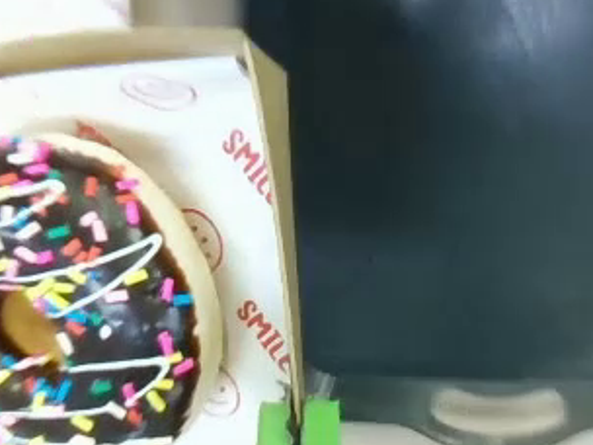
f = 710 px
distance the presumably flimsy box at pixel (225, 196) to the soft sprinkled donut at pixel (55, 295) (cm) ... 4.3
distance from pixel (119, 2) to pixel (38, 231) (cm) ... 26.0
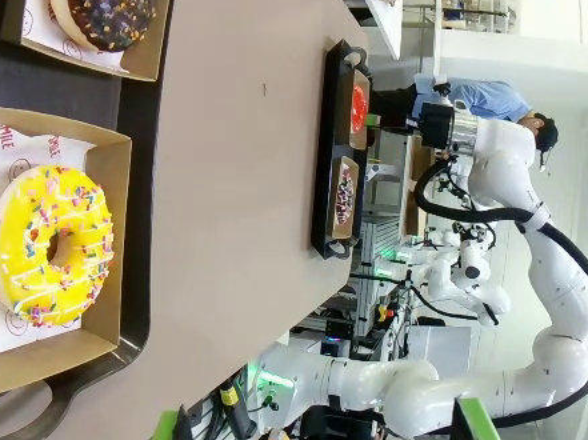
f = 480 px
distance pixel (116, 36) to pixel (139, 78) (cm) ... 4.4
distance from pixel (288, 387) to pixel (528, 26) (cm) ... 399.6
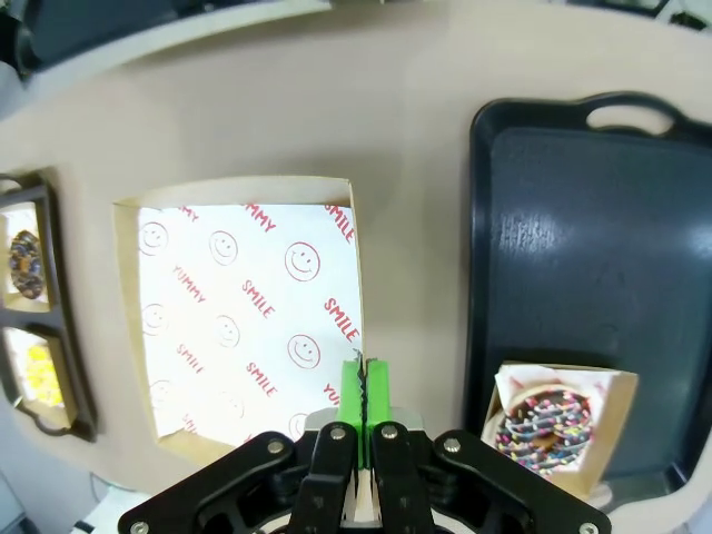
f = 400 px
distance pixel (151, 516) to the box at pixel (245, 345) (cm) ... 9.6
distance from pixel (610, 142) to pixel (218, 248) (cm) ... 31.1
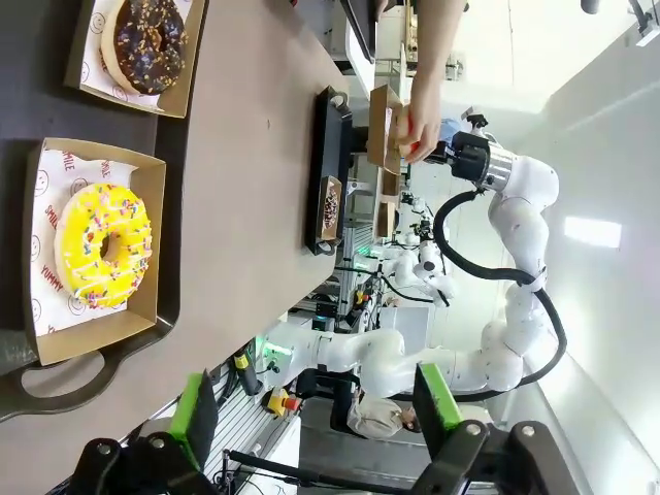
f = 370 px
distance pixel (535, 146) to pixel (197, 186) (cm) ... 448.2
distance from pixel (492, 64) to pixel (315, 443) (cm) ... 494.0
